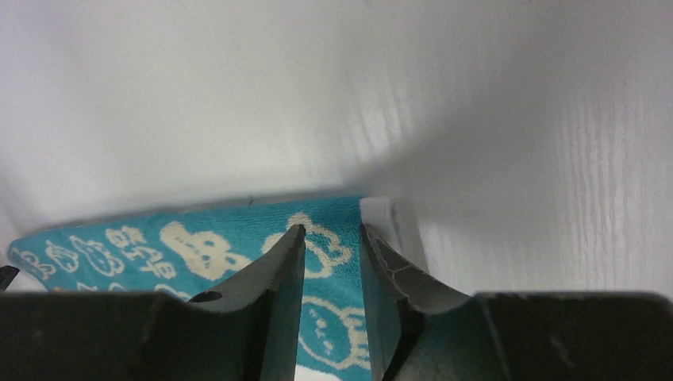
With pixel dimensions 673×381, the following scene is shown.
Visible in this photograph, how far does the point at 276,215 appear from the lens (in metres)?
0.181

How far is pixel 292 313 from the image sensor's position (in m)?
0.119

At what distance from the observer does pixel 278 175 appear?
18.1 centimetres

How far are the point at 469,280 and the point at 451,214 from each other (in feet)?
0.107

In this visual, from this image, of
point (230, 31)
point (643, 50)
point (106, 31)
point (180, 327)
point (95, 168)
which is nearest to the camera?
point (180, 327)

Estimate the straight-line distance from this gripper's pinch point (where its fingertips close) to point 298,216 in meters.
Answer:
0.030

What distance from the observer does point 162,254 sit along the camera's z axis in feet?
0.829

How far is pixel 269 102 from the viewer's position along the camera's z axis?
0.166 m

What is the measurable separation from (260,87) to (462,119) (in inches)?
3.71

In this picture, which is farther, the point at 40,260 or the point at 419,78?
the point at 40,260

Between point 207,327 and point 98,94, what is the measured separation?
0.814 feet

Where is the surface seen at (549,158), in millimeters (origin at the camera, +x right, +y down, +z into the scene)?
(75, -12, 118)

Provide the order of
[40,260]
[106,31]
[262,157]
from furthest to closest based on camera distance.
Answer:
[40,260] > [106,31] > [262,157]

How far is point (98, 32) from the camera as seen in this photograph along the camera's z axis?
206 mm

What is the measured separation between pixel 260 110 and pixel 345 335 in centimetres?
13.1

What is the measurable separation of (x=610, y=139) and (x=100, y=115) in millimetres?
286

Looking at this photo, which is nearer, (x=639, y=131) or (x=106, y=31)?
(x=639, y=131)

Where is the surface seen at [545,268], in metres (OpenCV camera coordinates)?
(0.083, 0.030, 0.134)

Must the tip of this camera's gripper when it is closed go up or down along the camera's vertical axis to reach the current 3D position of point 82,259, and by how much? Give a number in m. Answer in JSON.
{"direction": "down", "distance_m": 0.048}

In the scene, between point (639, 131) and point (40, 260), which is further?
point (40, 260)

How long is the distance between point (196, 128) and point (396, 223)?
0.126m

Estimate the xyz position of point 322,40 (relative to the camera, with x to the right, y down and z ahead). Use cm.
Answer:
(-0.5, -6.3, 14.1)

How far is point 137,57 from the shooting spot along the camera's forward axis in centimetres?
19.8

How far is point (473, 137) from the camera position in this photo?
0.128 m

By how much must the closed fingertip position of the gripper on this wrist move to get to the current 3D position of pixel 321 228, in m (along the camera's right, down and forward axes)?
(-0.005, 0.001, 0.019)

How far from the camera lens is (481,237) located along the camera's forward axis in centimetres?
14.1

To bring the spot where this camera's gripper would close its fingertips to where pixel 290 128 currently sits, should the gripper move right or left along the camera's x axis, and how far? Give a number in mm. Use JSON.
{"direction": "left", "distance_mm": 20}
